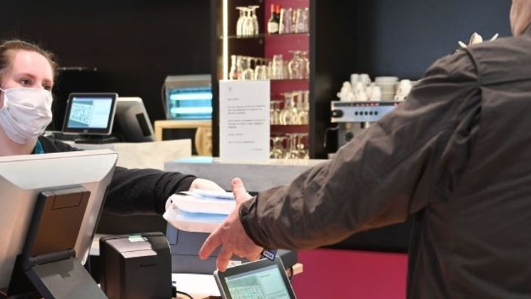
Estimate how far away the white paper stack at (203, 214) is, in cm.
215.4
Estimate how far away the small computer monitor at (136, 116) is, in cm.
528.1
